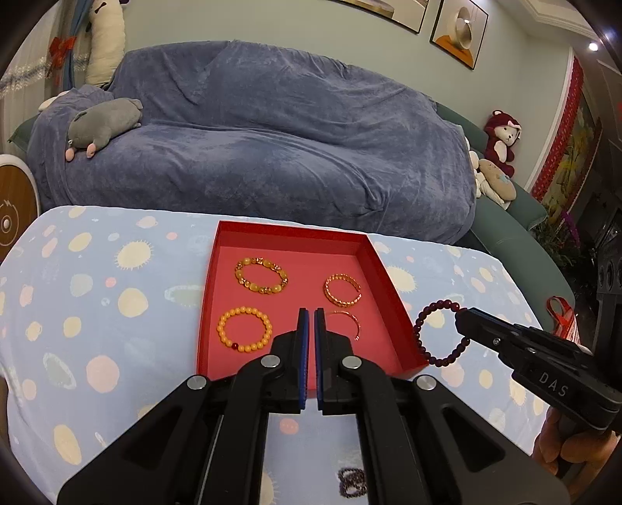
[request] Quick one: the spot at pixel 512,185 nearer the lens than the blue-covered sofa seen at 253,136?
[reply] No.
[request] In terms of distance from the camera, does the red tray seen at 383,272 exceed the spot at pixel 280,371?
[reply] Yes.
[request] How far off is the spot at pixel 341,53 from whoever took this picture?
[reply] Around 111.5 centimeters.
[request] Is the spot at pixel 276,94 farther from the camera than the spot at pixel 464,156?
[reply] No.
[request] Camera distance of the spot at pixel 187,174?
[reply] Around 70.3 centimeters.
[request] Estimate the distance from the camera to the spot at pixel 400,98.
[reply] Around 120.6 centimeters.
